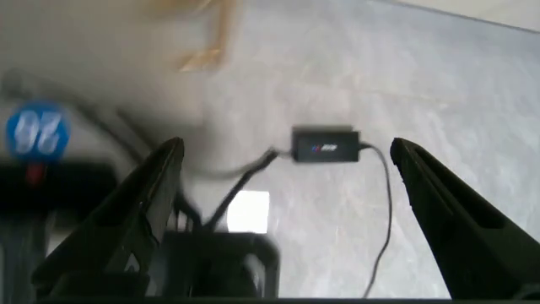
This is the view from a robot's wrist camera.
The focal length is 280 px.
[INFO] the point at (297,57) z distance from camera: 0.829m
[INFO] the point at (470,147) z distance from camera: 0.990m
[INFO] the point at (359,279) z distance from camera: 0.940m
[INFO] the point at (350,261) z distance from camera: 0.932m
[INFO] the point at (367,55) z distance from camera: 0.874m
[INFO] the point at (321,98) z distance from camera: 0.865m
